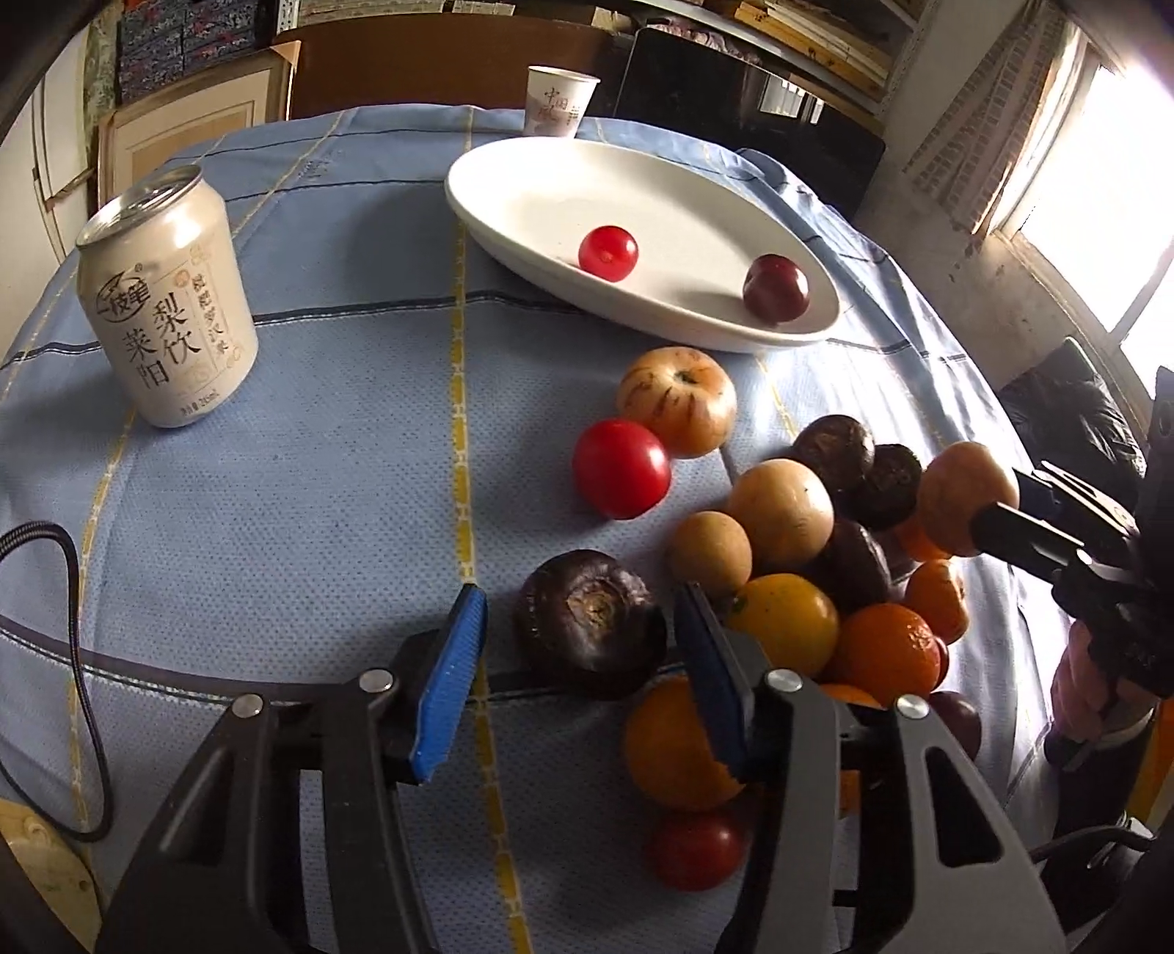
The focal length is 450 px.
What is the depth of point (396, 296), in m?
0.189
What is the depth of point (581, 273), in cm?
16.3
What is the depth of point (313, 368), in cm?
15.8
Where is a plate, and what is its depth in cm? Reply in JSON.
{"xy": [527, 197], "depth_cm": 25.6}
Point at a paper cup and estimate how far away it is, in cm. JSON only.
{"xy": [569, 104], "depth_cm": 32.4}
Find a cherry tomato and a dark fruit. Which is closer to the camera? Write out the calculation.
Cherry tomato: pixel (621, 468), depth ≈ 13.6 cm
Dark fruit: pixel (588, 624), depth ≈ 11.3 cm
Comparison: 11.3 < 13.6
Closer: dark fruit
